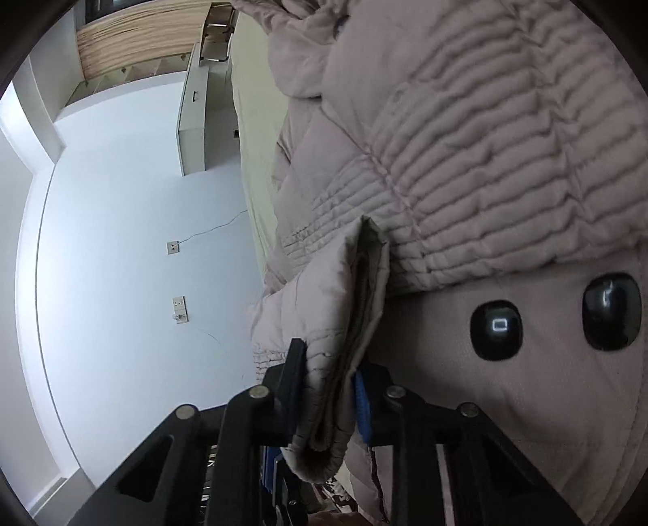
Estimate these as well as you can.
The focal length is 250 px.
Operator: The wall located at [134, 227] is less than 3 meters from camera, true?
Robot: yep
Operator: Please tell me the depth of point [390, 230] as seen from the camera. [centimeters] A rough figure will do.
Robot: Roughly 11 centimeters.
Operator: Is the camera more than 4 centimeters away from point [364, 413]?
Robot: yep
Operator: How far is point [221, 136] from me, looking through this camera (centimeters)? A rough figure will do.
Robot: I'd say 180 centimeters.
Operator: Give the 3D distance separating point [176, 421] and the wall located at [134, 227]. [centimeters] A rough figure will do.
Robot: ~196 centimeters
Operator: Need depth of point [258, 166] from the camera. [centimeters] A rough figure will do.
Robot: It's roughly 54 centimeters from the lens.
